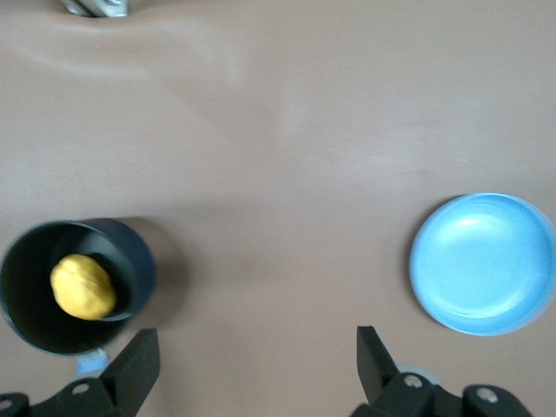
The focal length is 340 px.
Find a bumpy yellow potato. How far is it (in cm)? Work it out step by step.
Position in the image: (82, 286)
Edges: (58, 264), (107, 314)
Size in the image = sqrt((107 - 58)**2 + (314 - 264)**2) = 70 px
Physical size ~ 8.9 cm
Depth = focal length * physical size / size in the image = 340 * 8.9 / 70 = 43.2 cm
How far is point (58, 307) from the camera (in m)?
0.450
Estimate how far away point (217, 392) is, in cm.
49.6
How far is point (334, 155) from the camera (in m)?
0.469
